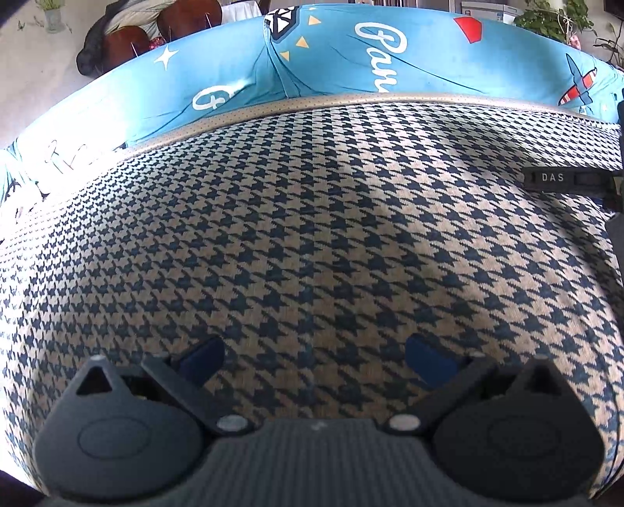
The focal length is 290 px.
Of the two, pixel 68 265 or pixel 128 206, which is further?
pixel 128 206

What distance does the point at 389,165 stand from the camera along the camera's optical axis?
0.27 metres

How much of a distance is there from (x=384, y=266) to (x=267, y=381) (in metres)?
0.10

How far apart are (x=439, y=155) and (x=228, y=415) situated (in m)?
0.30

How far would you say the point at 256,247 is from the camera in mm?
222

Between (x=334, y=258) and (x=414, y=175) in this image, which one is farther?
(x=414, y=175)

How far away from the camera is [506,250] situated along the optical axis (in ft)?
0.62

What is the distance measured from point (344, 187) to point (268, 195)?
0.234 feet

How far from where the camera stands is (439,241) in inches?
7.96

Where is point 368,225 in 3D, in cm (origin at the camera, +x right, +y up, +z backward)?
(3.9, 3.4, -22.0)

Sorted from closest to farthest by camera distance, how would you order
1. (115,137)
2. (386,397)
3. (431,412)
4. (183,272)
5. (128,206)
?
(431,412) < (386,397) < (183,272) < (128,206) < (115,137)

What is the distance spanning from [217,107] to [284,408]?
455mm

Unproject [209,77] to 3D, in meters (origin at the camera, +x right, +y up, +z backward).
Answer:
(-0.178, 0.314, -0.374)

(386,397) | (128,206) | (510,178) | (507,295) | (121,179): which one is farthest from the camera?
(121,179)

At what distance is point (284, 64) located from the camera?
36.8 cm

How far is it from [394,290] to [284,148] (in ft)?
0.72

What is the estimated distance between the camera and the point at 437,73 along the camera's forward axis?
0.37m

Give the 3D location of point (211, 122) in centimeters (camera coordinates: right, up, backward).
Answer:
(-16.9, 23.4, -39.8)

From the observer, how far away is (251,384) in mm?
152

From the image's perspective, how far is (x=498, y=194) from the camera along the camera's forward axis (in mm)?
231

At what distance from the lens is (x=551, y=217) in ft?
0.68

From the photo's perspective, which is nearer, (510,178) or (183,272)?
(183,272)

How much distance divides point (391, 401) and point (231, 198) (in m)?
0.23
